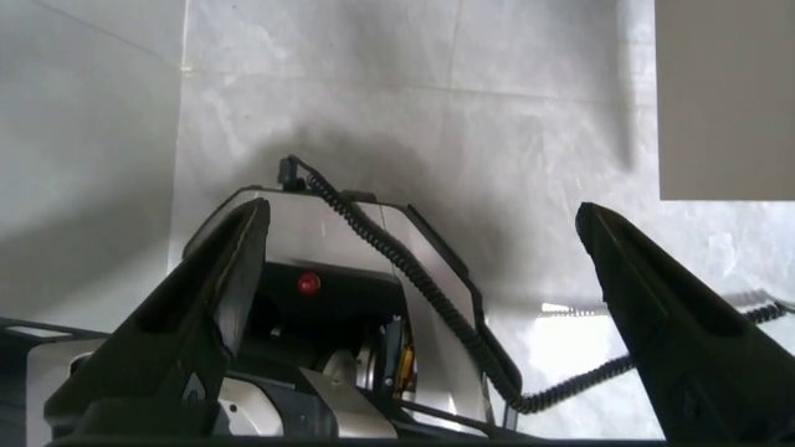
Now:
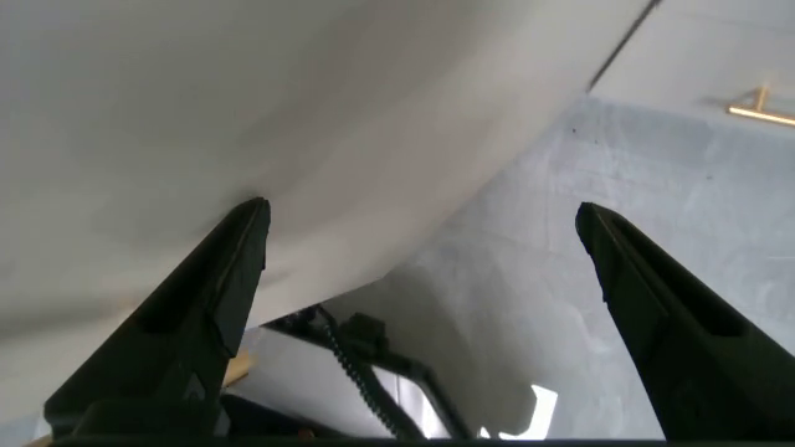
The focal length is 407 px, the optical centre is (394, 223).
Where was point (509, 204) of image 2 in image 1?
[580, 62]
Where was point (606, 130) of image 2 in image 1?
out of view
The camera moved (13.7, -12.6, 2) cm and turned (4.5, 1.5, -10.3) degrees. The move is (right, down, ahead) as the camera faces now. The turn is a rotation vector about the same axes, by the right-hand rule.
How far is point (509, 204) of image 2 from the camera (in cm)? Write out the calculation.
Match in image 1: (580, 62)
Lens distortion: small
Without the rotation = (580, 62) rotated by (-4.5, -1.5, 10.3) degrees = (585, 133)
Shift in x = 585 − 509 = 76 px
Pixels from centre = 585 − 394 = 191 px
Depth = (focal length × move right − pixels from centre × move ahead) / shift = (407 × 13.7 − 191 × 2) / 76 = (5575.9 − 382) / 76 = 5193.9 / 76 = 68.3 cm
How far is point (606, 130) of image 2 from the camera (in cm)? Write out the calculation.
Match in image 1: out of view, so can't triangulate
Depth by eye ≈ 64.8 cm
